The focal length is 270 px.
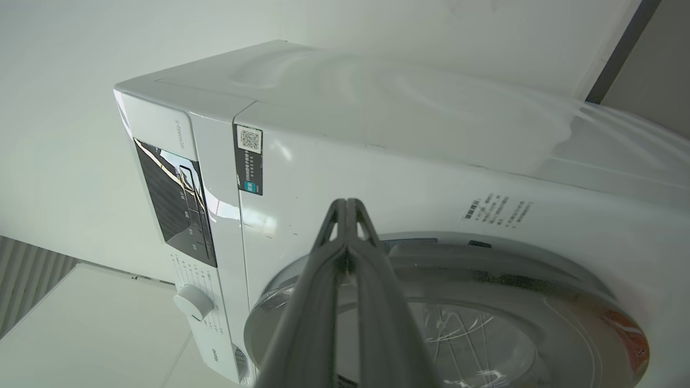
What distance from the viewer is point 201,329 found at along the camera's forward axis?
0.43m

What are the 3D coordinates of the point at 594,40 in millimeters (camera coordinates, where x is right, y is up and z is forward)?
(609, 364, 610)

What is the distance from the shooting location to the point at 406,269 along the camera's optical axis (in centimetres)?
22.6

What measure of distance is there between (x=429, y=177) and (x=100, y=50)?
3.793ft

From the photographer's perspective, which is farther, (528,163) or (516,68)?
(516,68)

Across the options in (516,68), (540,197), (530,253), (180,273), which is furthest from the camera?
(516,68)

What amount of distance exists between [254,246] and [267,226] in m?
0.04

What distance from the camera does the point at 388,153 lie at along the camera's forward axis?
0.22 m

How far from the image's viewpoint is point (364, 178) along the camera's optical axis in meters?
0.23

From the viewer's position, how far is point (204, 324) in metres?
0.42

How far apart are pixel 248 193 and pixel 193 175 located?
0.06m

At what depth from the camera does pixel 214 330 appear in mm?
421

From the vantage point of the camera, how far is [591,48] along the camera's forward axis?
2.034 ft

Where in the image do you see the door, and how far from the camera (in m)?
[512,301], 0.233 m

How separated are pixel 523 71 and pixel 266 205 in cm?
75.0

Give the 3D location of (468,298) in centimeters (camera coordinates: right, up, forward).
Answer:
(11.3, -9.6, 23.8)

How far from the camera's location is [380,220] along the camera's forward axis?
251mm
